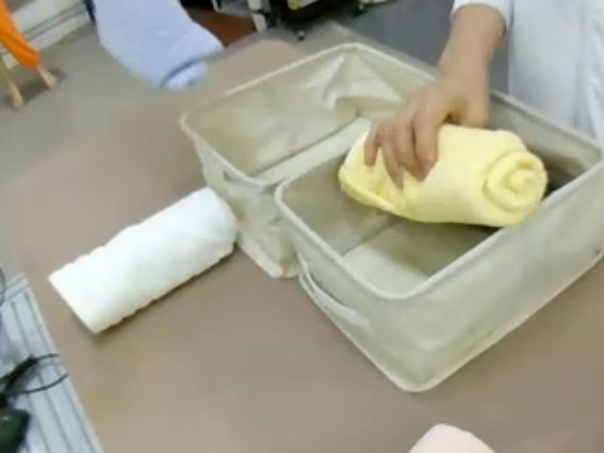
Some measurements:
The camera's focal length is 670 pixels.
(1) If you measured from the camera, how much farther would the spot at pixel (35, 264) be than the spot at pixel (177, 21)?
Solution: 0.229 m
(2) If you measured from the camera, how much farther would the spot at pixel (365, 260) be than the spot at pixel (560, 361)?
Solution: 0.156 m
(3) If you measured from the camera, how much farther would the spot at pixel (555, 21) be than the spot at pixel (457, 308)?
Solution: 0.108 m
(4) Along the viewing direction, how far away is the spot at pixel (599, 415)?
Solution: 0.543 m
